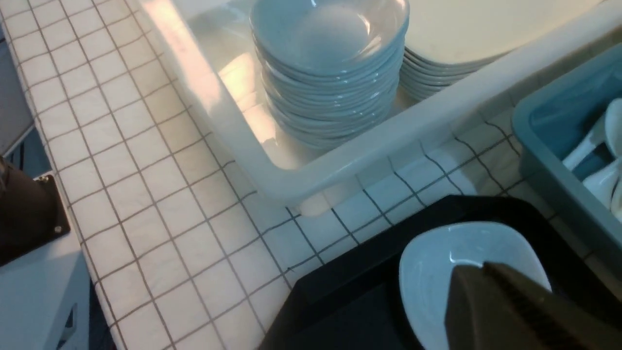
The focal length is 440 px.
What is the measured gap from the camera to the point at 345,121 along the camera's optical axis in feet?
1.32

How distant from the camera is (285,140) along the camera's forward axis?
49.0cm

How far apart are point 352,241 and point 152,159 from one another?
240 mm

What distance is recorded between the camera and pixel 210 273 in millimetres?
430

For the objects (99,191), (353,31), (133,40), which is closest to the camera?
(353,31)

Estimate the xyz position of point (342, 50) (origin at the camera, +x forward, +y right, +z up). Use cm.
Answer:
(38.2, 1.9, 11.4)

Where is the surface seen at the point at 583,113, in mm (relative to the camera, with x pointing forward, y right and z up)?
(459, 273, 73)

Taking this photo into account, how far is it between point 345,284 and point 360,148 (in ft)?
0.45

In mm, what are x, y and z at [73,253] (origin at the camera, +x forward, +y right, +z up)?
(455, -253, -72)

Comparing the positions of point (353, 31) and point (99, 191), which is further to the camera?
point (99, 191)

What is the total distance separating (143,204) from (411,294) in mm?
289

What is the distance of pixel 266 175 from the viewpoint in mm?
321

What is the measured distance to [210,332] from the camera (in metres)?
0.41

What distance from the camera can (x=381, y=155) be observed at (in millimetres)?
328

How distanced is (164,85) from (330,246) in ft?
0.95

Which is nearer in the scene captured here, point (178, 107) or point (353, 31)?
point (353, 31)

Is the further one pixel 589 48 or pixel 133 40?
pixel 133 40

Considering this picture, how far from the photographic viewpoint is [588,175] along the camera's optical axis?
444 mm

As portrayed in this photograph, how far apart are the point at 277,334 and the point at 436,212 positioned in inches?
7.22

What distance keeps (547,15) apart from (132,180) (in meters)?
0.46

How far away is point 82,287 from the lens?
43.7 centimetres

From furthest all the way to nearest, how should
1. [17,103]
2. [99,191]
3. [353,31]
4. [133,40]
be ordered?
1. [17,103]
2. [133,40]
3. [99,191]
4. [353,31]

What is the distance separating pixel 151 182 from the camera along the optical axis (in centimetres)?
47.9
